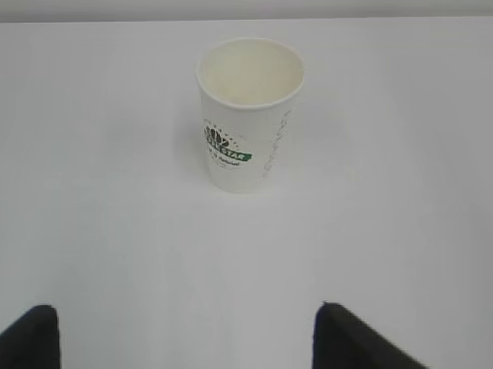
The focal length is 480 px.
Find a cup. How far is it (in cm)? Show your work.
Pixel: (250, 77)
Opposite edges: (249, 38), (249, 192)
Size in pixels = 192 - 38 = 154 px
Physical size ≈ 13.2 cm
Depth = focal length · physical size / size in pixels = 480 · 13.2 / 154 = 41.1 cm
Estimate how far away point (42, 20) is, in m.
0.644
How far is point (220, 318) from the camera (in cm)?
36.8
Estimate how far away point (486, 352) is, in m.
0.346
